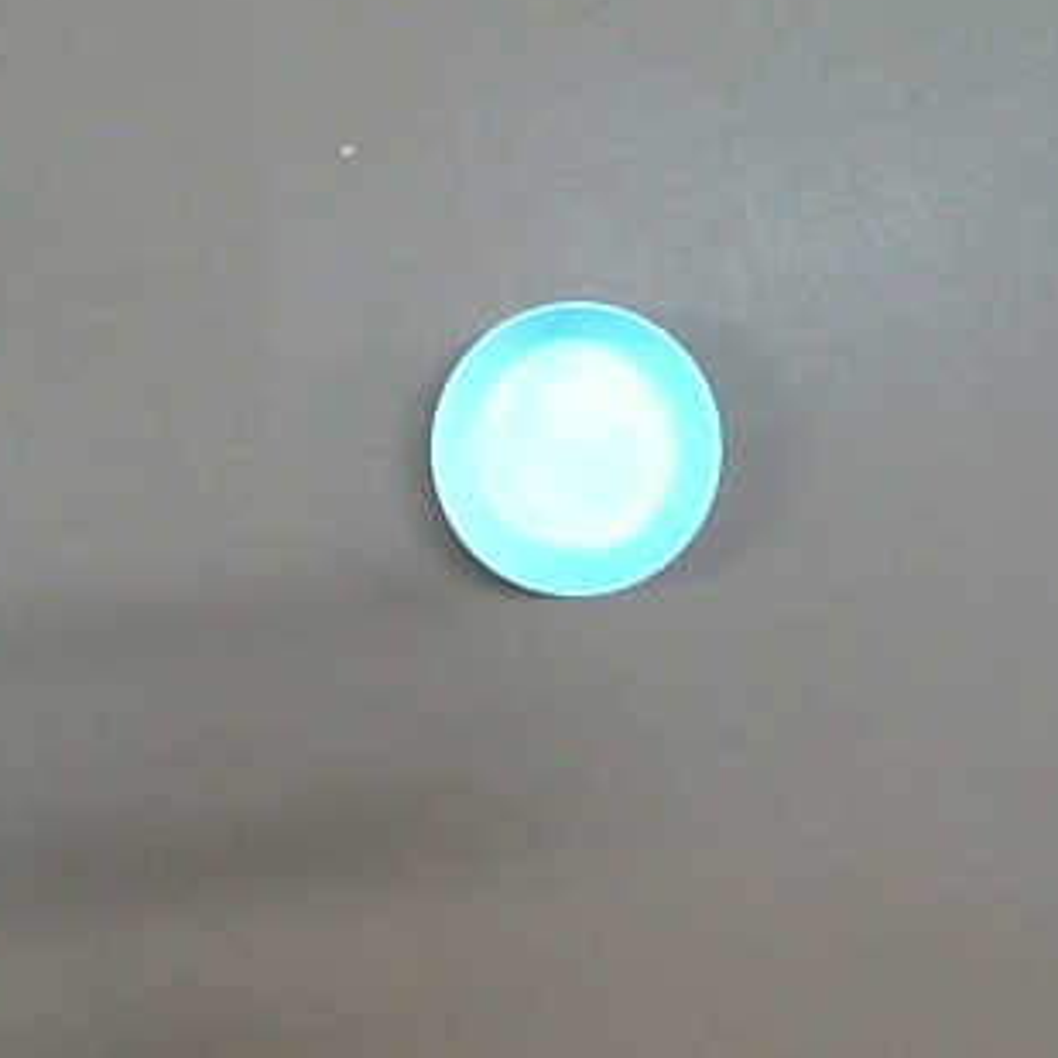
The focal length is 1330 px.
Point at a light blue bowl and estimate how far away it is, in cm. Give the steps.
Pixel: (573, 422)
Edge pixels: (576, 303), (576, 594)
Size in pixels = 594 - 303 = 291 px
Actual size ≈ 12.3 cm
Distance from the camera = focal length * actual size / size in pixels = 1330 * 12.3 / 291 = 56.2 cm
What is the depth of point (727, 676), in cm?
61.4
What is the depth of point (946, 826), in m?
0.632
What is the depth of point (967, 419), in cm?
58.8
